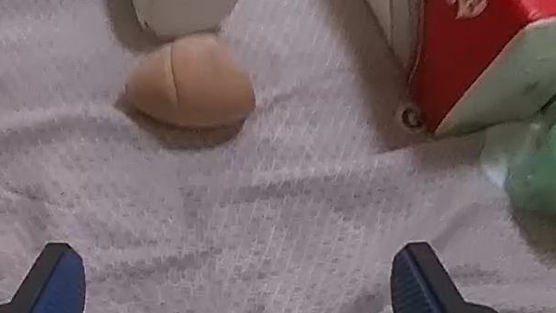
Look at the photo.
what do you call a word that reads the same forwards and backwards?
it's called a palindrome.
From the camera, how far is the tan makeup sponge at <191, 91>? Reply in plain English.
The image puts the tan makeup sponge at <191, 91> at a depth of 22.6 cm.
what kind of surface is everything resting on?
it's a wrinkled, light greyish cloth with a fine texture.
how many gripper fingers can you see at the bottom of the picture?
two fingers
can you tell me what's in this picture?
a rounded tan object with a line across it sits on a pale cloth, with a whitish object above it, a red and white box-like thing and something green on the right, and two dark gripper fingers at the bottom.
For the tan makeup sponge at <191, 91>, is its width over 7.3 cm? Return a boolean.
False
